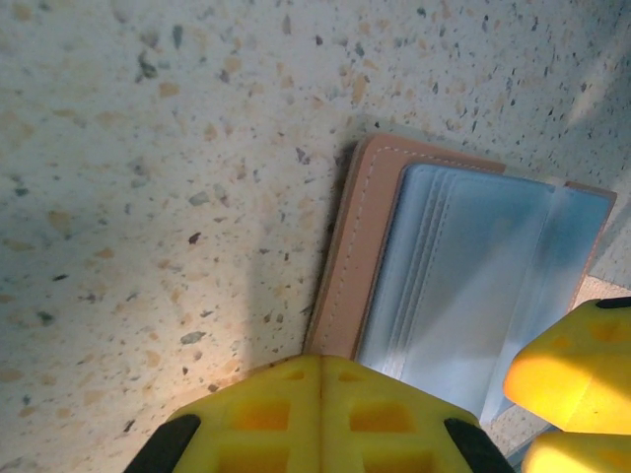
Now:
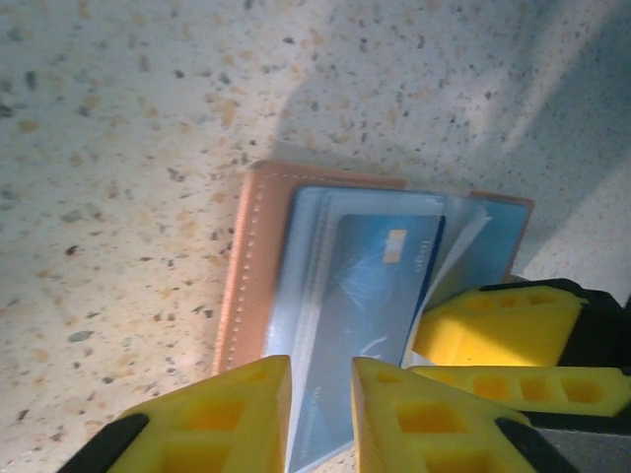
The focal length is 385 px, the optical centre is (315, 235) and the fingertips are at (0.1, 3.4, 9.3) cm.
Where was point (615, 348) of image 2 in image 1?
out of view
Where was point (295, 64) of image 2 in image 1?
[424, 39]
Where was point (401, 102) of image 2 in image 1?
[510, 90]
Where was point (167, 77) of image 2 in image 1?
[307, 43]
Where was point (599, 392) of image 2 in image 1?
out of view
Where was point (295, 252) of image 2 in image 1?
[400, 237]
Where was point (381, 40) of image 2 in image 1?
[501, 19]
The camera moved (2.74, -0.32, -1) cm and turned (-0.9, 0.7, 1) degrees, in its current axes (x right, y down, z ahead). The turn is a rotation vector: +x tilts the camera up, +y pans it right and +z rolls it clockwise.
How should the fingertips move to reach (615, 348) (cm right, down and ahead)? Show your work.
Same point in image 1: out of view, so can't triangulate
Depth by eye ≈ 14.2 cm
Right of the camera = (x − centre x) × depth / focal length = (615 − 315) × 14.2 / 385 = 11.1 cm
Down from the camera = (y − centre y) × depth / focal length = (348 − 235) × 14.2 / 385 = 4.2 cm
Offset = (right, down, depth) − fingertips = (11.1, 4.2, 14.2) − (0.1, 3.4, 9.3) = (11.0, 0.8, 4.9) cm
Between the fingers? no
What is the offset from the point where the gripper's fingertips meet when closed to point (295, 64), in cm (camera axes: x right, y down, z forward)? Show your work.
Same point in image 1: (424, 39)
Lens distortion: small
Corrected for the turn = (424, 39) rotated by (0.9, -0.7, -1) degrees = (416, 30)
Parallax in x = 416 − 295 = 121 px
Pixels from centre = 416 − 315 = 101 px
Depth = (focal length × move right − pixels from centre × move ahead) / parallax = (385 × 2.74 − 101 × (-1)) / 121 = (1054.9 − (-101)) / 121 = 1155.9 / 121 = 9.6 cm
Right of the camera = (x − centre x) × depth / focal length = (295 − 315) × 9.6 / 385 = -0.5 cm
Down from the camera = (y − centre y) × depth / focal length = (64 − 235) × 9.6 / 385 = -4.3 cm
Offset = (right, down, depth) − fingertips = (-0.5, -4.3, 9.6) − (0.1, 3.4, 9.3) = (-0.6, -7.7, 0.3) cm
Between the fingers? no
